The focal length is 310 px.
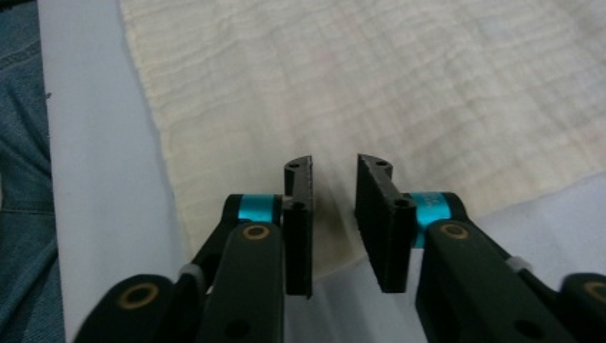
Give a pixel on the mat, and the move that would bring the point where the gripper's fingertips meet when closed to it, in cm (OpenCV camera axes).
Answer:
[236,113], offset (-3.6, -3.0, 1.6)

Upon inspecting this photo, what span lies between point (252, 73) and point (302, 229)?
0.089m

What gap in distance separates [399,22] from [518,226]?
10.0 centimetres

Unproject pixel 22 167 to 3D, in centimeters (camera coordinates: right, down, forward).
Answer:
(-21.7, -0.2, 23.9)

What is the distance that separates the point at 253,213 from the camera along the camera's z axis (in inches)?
3.10

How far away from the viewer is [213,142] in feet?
0.407

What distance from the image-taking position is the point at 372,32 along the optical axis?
14.1cm

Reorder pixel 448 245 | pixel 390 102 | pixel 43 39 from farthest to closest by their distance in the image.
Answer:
1. pixel 43 39
2. pixel 390 102
3. pixel 448 245

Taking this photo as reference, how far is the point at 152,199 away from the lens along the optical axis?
0.382ft

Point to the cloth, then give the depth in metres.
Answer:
(399, 92), 0.127 metres

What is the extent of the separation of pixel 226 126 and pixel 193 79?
3.1 cm

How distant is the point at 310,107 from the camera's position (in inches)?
5.00

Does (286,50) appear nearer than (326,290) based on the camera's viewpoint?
No

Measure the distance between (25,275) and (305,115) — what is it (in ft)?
0.692

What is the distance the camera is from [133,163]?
0.403 ft

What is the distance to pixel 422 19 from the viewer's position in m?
0.142

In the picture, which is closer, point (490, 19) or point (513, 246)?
point (513, 246)

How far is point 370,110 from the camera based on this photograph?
125 millimetres

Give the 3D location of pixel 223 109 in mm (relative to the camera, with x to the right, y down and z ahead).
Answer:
(-33, -26, 130)
